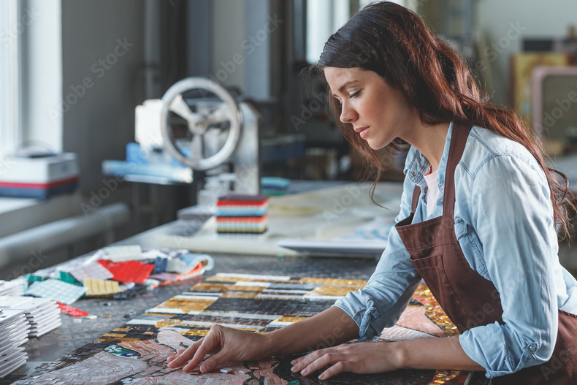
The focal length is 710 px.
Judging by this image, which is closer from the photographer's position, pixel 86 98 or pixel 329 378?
pixel 329 378

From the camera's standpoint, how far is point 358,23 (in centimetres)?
124

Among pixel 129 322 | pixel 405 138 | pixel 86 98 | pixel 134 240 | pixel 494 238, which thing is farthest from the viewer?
pixel 86 98

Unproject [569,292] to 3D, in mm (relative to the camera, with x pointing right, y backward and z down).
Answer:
(511, -1300, 182)

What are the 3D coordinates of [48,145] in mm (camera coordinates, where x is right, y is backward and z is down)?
(-1167, -3465, -227)

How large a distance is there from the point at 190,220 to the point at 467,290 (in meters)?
1.56

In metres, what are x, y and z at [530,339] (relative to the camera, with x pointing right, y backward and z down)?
(0.38, -1.11, 0.23)

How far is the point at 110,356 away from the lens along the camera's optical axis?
1314 mm

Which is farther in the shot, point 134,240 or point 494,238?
point 134,240

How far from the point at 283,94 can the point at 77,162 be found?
1.92m

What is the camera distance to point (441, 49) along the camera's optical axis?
129cm

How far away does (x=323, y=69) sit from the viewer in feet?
4.26

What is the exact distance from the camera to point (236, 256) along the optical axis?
7.46 feet

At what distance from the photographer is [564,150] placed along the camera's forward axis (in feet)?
25.8

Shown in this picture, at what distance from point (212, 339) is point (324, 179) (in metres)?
4.77

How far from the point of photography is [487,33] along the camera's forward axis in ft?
30.8

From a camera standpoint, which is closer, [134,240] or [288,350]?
[288,350]

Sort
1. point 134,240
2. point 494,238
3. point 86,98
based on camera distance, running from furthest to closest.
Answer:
point 86,98
point 134,240
point 494,238

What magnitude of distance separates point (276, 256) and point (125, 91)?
7.19 ft

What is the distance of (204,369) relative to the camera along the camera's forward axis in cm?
124

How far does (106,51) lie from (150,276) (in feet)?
7.37

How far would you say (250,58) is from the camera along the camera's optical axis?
15.6 ft

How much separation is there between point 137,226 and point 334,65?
301cm
